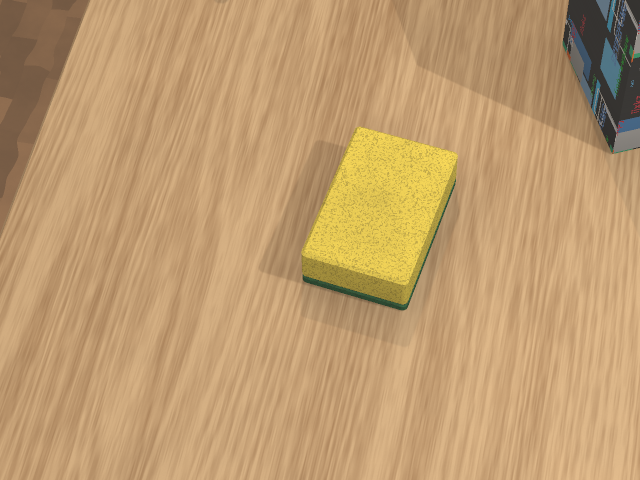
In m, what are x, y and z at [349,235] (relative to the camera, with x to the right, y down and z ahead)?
(0.018, -0.003, 1.008)

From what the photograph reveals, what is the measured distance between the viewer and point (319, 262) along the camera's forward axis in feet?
3.286

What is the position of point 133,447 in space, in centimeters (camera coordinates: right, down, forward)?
(-10.7, 11.9, 96.6)

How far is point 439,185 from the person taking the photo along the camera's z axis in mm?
1027

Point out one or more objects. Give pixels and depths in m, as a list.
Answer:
- sponge [379,218]: 1.014 m

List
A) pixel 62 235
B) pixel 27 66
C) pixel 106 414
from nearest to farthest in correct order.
pixel 106 414 → pixel 62 235 → pixel 27 66

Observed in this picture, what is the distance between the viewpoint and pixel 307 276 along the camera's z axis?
3.344 feet

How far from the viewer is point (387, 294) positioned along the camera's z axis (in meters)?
1.004

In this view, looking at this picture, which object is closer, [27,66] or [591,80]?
[591,80]

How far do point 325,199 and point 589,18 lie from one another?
205mm

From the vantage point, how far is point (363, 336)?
1005 millimetres

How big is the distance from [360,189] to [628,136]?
0.583 ft

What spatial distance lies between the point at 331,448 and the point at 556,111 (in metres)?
0.284

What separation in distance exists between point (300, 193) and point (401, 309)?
0.352 ft

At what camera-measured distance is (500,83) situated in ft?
3.646

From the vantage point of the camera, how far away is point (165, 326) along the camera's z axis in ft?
3.317

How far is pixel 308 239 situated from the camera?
3.304 ft

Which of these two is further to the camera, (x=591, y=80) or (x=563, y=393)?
(x=591, y=80)
